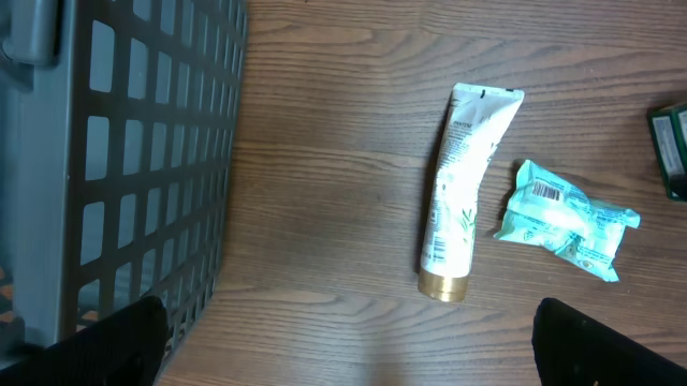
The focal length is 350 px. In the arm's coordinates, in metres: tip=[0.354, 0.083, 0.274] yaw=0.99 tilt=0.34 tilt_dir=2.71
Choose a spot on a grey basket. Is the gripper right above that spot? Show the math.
Grey basket: pixel (118, 112)
Where the gripper would land: (357, 195)
Offset right in the image ≈ -0.102 m
Offset up in the image ≈ 0.061 m
Image right, in the arm's axes = (cos(yaw), sin(yaw)) = (cos(0.99), sin(0.99)) = (0.549, 0.836)
Image up, in the arm's axes = (-sin(yaw), cos(yaw)) = (-0.836, 0.549)
Move = offset right · image right + offset up · image up = -0.102 · (0.549, 0.836) + 0.061 · (-0.836, 0.549) = (-0.107, -0.052) m
Target = tip + move = (0.354, 0.083) + (-0.107, -0.052) = (0.247, 0.031) m
Distance to move = √((-0.107)² + (-0.052)²) = 0.119 m
Lined up (within 0.02 m)? 0.119 ≥ 0.02, so no
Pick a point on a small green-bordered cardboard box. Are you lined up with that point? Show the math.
Small green-bordered cardboard box: pixel (667, 118)
Where the gripper would land: (357, 195)
Offset right in the image ≈ 0.288 m
Offset up in the image ≈ 0.081 m
Image right, in the arm's axes = (cos(yaw), sin(yaw)) = (cos(0.99), sin(0.99)) = (0.549, 0.836)
Image up, in the arm's axes = (-sin(yaw), cos(yaw)) = (-0.836, 0.549)
Move = offset right · image right + offset up · image up = 0.288 · (0.549, 0.836) + 0.081 · (-0.836, 0.549) = (0.090, 0.285) m
Target = tip + move = (0.354, 0.083) + (0.090, 0.285) = (0.444, 0.368) m
Distance to move = √(0.090² + 0.285²) = 0.299 m
Lined up (within 0.02 m)? 0.299 ≥ 0.02, so no
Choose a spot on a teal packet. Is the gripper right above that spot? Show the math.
Teal packet: pixel (561, 221)
Where the gripper would land: (357, 195)
Offset right in the image ≈ 0.190 m
Offset up in the image ≈ -0.015 m
Image right, in the arm's axes = (cos(yaw), sin(yaw)) = (cos(0.99), sin(0.99)) = (0.549, 0.836)
Image up, in the arm's axes = (-sin(yaw), cos(yaw)) = (-0.836, 0.549)
Move = offset right · image right + offset up · image up = 0.190 · (0.549, 0.836) + (-0.015) · (-0.836, 0.549) = (0.117, 0.151) m
Target = tip + move = (0.354, 0.083) + (0.117, 0.151) = (0.471, 0.234) m
Distance to move = √(0.117² + 0.151²) = 0.191 m
Lined up (within 0.02 m)? 0.191 ≥ 0.02, so no
